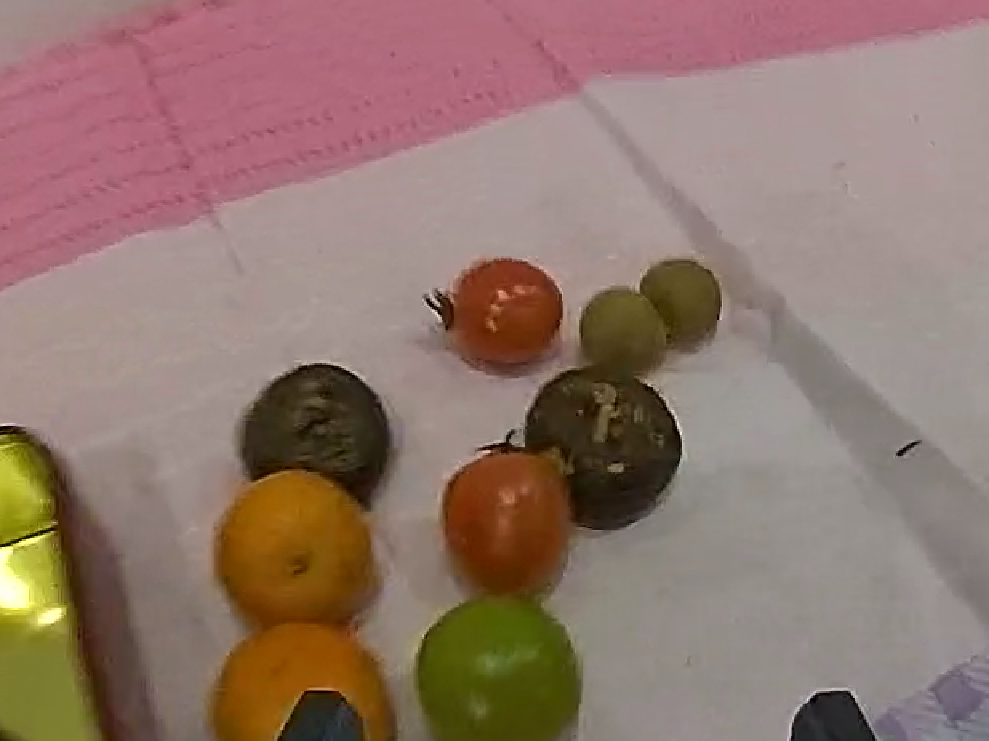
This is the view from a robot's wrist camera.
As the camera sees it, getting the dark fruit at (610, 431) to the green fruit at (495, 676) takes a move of 2.5 centimeters to the left, 5.2 centimeters down and 4.4 centimeters back.
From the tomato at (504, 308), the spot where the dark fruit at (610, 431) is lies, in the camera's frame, 2.8 centimeters to the right, 3.5 centimeters down and 2.2 centimeters back.
